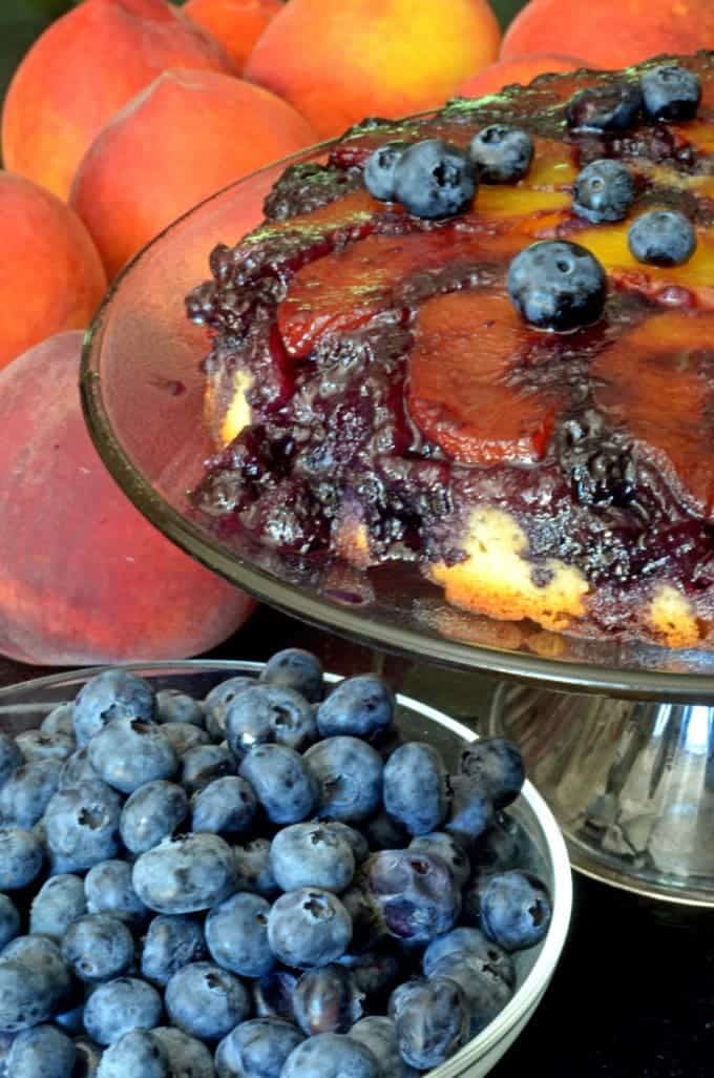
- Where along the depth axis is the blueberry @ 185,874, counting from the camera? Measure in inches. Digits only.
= 15.4
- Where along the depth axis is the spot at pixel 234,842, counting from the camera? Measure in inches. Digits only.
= 16.0
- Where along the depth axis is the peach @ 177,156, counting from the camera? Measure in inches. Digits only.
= 24.0
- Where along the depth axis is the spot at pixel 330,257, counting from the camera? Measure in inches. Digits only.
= 19.8
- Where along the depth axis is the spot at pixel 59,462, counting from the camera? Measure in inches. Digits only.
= 20.8
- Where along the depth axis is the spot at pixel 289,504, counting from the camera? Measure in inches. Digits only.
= 18.3
